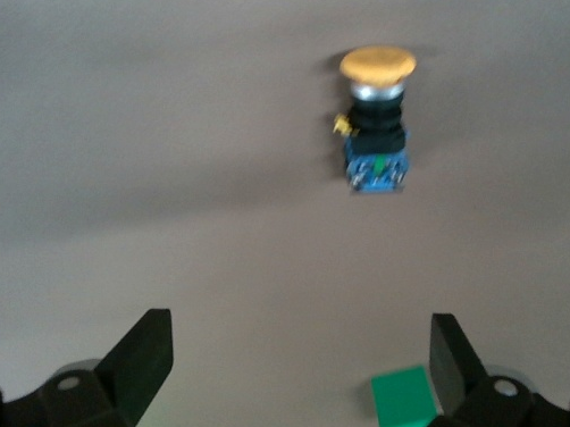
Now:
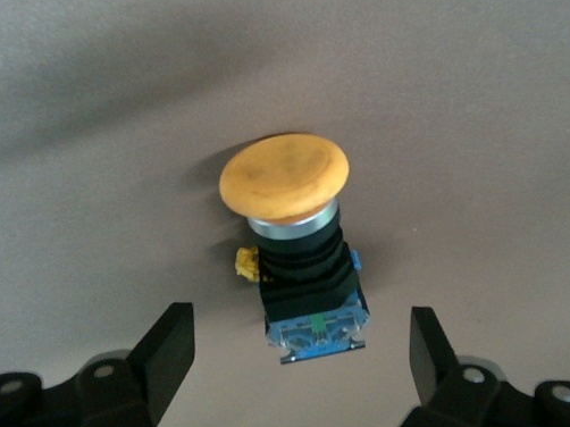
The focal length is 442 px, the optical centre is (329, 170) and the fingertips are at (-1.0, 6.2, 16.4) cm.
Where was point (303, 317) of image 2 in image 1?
[371, 155]
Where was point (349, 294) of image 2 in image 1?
[400, 148]
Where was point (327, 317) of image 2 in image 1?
[385, 160]
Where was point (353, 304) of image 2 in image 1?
[402, 154]
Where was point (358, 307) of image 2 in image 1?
[404, 158]
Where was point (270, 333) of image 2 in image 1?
[349, 167]
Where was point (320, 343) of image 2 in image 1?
[378, 181]
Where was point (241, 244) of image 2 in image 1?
[339, 112]
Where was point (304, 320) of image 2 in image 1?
[372, 159]
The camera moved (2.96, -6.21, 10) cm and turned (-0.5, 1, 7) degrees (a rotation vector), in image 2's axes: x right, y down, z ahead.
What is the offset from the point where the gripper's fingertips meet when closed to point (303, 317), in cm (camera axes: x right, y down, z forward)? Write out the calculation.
In image 1: (371, 155)
Lens distortion: small
Corrected for the turn = (371, 155) rotated by (0.5, -1, -7) degrees = (361, 147)
Parallax in y = 147 - 317 = -170 px
Pixels from centre = 147 - 170 = -23 px
Depth = (focal length * move down - pixels from centre * move ahead) / parallax = (442 * (-6.21) - (-23) * 10) / (-170) = (-2744.82 - (-230)) / (-170) = -2514.82 / (-170) = 14.8 cm
Right of the camera = (x - centre x) * depth / focal length = (303 - 329) * 14.8 / 442 = -0.9 cm
Down from the camera = (y - centre y) * depth / focal length = (317 - 170) * 14.8 / 442 = 4.9 cm
Offset = (right, down, depth) - fingertips = (-0.9, 4.9, 14.8) - (-1.0, 6.2, 16.4) = (0.1, -1.3, -1.6) cm
Between the fingers? maybe
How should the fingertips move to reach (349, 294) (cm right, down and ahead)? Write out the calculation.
In image 1: (400, 148)
Lens distortion: small
Corrected for the turn = (400, 148) rotated by (0.5, -1, -7) degrees = (389, 136)
Parallax in y = 136 - 294 = -158 px
Pixels from centre = 136 - 170 = -34 px
Depth = (focal length * move down - pixels from centre * move ahead) / parallax = (442 * (-6.21) - (-34) * 10) / (-158) = (-2744.82 - (-340)) / (-158) = -2404.82 / (-158) = 15.2 cm
Right of the camera = (x - centre x) * depth / focal length = (349 - 329) * 15.2 / 442 = 0.7 cm
Down from the camera = (y - centre y) * depth / focal length = (294 - 170) * 15.2 / 442 = 4.3 cm
Offset = (right, down, depth) - fingertips = (0.7, 4.3, 15.2) - (-1.0, 6.2, 16.4) = (1.7, -1.9, -1.2) cm
Between the fingers? no
